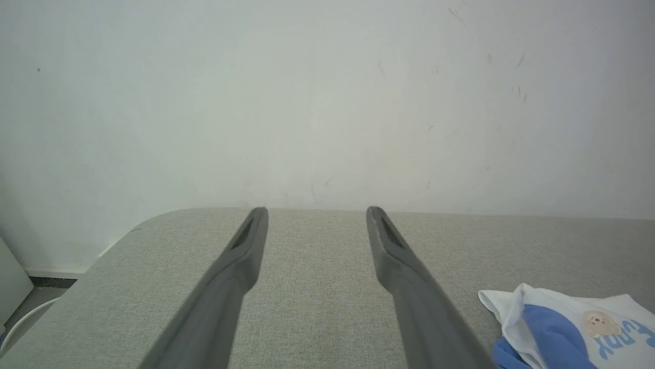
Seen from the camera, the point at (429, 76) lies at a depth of 46.6 cm.
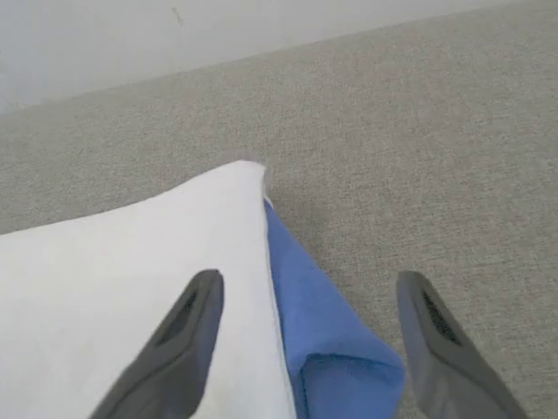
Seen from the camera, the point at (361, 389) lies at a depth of 16.0 cm.
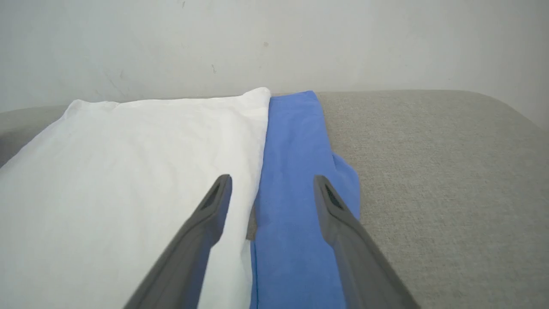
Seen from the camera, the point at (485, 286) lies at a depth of 14.2 cm.
